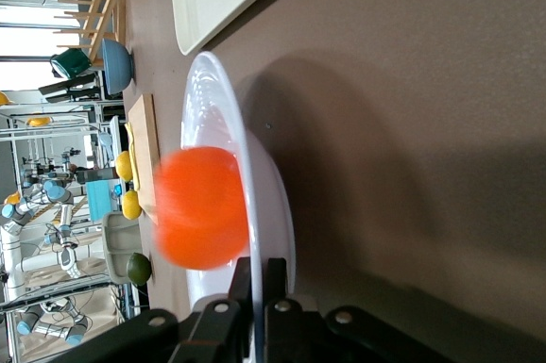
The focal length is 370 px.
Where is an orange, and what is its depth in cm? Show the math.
Position in the image: (201, 234)
Edges: (201, 147), (201, 269)
Span in the image = 269 - 147 = 122 px
Real span: about 6.7 cm
Depth = focal length * real span / span in the image = 370 * 6.7 / 122 = 20.3 cm
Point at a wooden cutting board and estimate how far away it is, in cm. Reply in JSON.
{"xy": [140, 116], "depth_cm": 70.6}
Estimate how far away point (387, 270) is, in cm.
15.1
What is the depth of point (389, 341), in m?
0.098
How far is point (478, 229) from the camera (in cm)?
11.3
